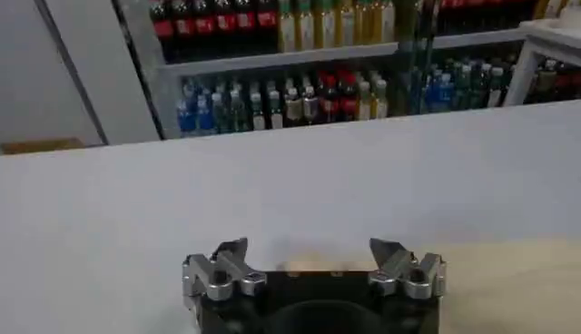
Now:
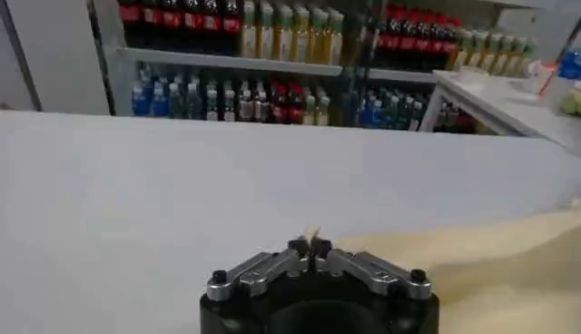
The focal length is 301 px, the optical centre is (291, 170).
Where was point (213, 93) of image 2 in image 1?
[257, 96]
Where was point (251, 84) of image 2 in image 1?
[296, 81]
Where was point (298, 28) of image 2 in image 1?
[341, 7]
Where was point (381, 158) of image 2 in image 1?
[492, 151]
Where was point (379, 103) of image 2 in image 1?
[446, 76]
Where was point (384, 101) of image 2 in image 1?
[453, 73]
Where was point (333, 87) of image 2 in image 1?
[391, 67]
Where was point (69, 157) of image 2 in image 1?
[85, 204]
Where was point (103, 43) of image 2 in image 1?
[142, 65]
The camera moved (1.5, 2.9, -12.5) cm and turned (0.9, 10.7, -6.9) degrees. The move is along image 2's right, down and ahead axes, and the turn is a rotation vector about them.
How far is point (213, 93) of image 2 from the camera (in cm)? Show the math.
Match in image 1: (257, 96)
Lens distortion: small
Without the rotation = (257, 96) rotated by (-0.9, -10.7, 6.9) degrees = (208, 91)
Shift in x = 208 - 213 = -5 px, too small to triangulate
Depth by eye: about 125.7 cm
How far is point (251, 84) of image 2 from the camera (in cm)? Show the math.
Match in image 1: (296, 81)
Lens distortion: small
Without the rotation = (296, 81) rotated by (-0.9, -10.7, 6.9) degrees = (250, 83)
Shift in x = 250 - 251 = -1 px, too small to triangulate
Depth by eye: about 139.0 cm
